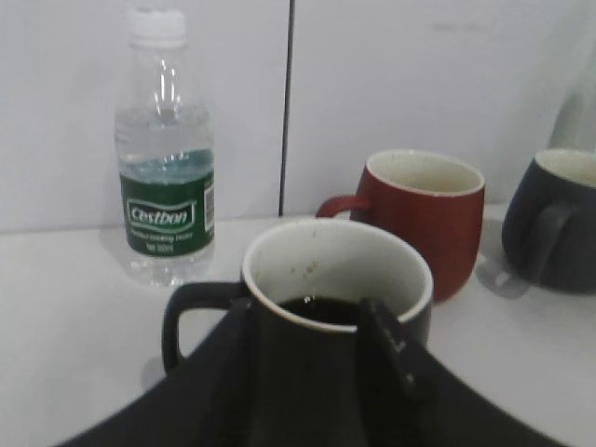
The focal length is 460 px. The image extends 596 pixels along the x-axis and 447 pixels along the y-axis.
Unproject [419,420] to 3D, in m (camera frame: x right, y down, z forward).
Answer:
(0.018, 0.031, 0.067)

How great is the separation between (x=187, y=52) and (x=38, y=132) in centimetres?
12.2

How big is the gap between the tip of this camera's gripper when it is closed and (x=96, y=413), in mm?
156

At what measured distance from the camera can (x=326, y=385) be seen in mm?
168

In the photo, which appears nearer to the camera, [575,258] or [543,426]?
[543,426]

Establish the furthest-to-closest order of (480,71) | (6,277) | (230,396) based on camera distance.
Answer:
(480,71) → (6,277) → (230,396)

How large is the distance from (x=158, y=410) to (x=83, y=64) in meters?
0.310

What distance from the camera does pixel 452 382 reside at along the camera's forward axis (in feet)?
0.260

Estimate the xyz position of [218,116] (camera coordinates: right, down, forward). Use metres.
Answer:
(-0.063, -0.072, 0.361)

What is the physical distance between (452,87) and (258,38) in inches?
6.95

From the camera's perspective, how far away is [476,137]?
435 millimetres

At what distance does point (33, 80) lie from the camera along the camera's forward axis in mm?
317

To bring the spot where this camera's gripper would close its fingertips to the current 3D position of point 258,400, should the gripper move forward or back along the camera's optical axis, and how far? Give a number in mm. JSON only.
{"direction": "forward", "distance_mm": 64}

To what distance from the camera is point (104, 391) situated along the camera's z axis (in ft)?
0.765

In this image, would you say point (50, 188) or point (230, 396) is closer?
point (230, 396)

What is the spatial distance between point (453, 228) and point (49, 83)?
11.32 inches

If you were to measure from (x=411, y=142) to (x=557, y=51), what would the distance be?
0.152 meters

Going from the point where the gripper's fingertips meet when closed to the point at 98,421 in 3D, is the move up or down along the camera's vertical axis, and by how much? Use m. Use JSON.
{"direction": "down", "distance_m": 0.069}

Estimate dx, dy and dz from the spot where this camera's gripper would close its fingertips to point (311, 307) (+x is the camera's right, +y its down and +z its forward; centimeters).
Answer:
(0.5, 1.9, 11.2)

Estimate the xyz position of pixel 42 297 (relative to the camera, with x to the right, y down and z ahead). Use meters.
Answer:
(-0.163, 0.057, 0.296)

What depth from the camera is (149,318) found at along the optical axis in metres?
0.284

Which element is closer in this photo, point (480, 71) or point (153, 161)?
point (153, 161)

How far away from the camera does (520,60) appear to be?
0.408 m

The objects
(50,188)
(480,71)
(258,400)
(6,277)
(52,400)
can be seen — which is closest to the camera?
(258,400)

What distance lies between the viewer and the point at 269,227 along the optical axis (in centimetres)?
39.5

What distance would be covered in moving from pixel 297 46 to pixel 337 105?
0.060 meters

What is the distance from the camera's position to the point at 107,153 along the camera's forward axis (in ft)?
1.157
